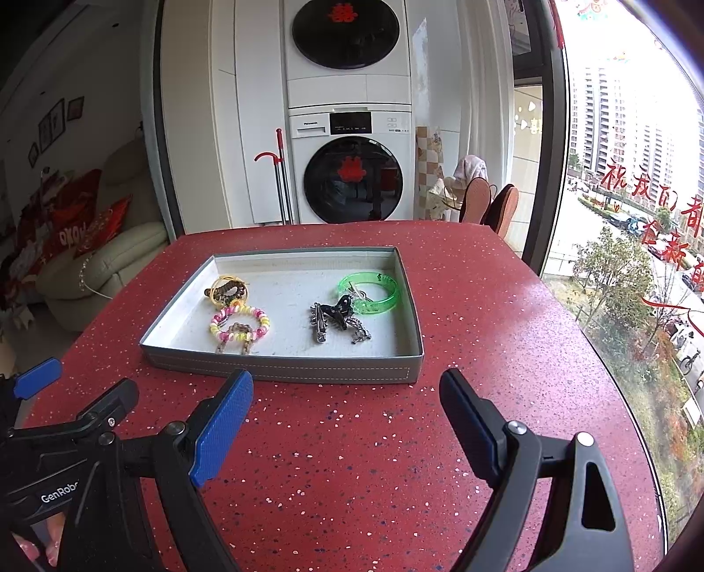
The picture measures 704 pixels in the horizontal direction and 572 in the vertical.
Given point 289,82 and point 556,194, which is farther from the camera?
point 289,82

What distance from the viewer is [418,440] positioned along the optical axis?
7.23 inches

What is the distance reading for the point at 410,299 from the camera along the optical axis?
0.277 metres

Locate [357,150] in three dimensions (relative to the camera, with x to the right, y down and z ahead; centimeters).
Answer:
(6.3, -71.8, 116.0)

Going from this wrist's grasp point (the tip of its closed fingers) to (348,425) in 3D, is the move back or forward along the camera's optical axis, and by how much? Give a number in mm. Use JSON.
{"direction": "forward", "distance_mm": 71}

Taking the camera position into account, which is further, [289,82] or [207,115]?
[289,82]

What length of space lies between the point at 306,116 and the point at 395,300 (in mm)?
1178

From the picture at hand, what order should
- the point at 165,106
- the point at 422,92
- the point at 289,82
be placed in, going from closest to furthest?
the point at 165,106 → the point at 289,82 → the point at 422,92

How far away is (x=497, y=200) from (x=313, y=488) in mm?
1070

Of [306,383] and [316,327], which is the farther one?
[316,327]

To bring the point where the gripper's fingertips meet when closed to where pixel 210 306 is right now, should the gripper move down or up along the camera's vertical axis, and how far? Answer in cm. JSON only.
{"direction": "up", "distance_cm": 2.8}

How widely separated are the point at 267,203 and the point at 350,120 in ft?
2.028

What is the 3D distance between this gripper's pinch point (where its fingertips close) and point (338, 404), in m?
0.102

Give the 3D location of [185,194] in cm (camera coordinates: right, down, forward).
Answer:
(-72.4, -48.0, 100.6)

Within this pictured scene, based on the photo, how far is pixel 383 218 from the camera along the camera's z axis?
136.3 centimetres

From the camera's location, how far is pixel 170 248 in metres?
0.548

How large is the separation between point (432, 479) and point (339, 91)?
1.382 m

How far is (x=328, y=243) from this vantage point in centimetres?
48.4

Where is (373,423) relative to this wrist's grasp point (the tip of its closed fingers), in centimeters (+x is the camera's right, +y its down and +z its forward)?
(2.2, 6.2, 7.1)

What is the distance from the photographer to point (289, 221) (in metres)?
1.195

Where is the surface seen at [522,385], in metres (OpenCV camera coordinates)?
(0.172, 0.082, 0.210)

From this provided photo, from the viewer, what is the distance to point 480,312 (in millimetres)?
304

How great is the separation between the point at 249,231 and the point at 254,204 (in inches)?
35.63

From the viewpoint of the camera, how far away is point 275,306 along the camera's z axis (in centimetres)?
32.9

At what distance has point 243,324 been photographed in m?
0.304

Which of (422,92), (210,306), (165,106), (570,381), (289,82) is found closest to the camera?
(570,381)

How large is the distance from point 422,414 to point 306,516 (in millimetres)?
122
